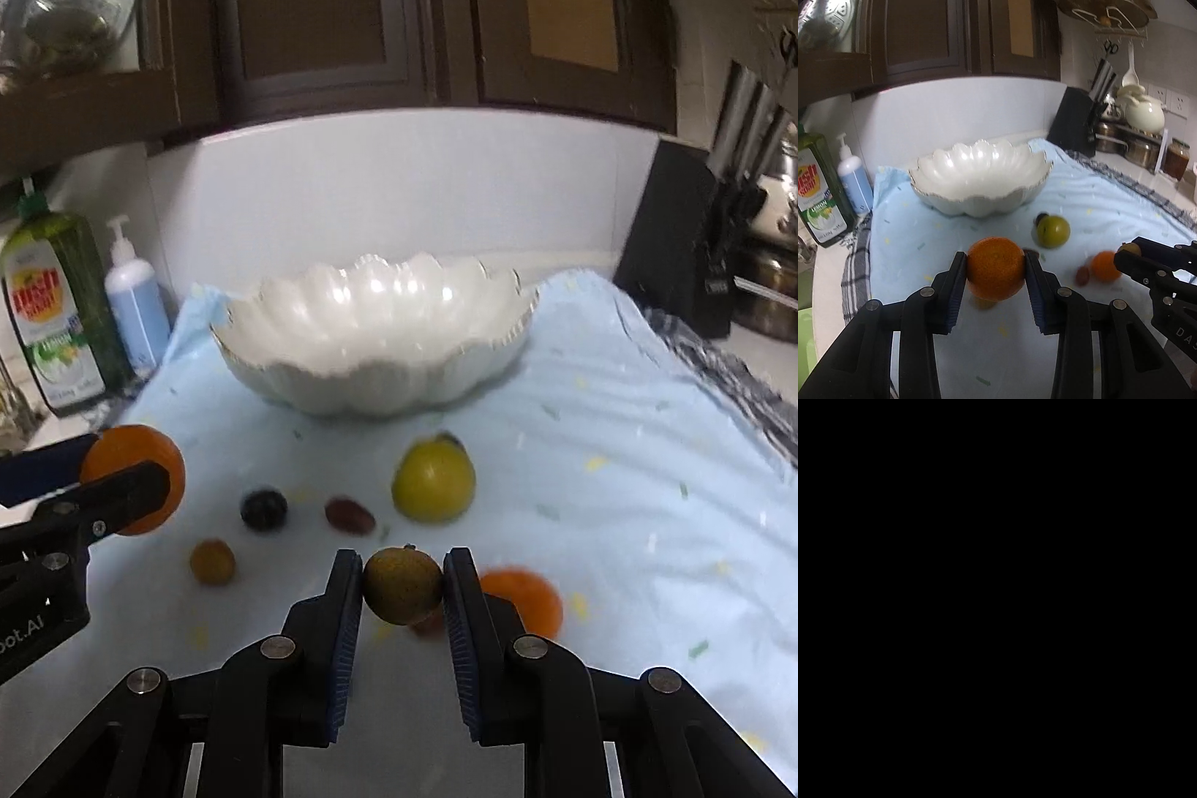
Input: distance camera the small brownish fruit at 401,585
Tell me briefly.
Output: 10.7 cm or so.
Input: Going by depth from the camera, is the surface at 282,536 the nearer one relative to the bowl at 374,334? Write 1 for yes and 0 for no.
Output: 1
Input: How far does the surface at 480,134 lie from the point of view of this shot? Answer in a sentence.
Output: It's roughly 46.7 cm from the lens.
Input: distance from the small brownish fruit at 401,585 to the bowl at 374,334? Tell me briefly.
Output: Around 38.0 cm.
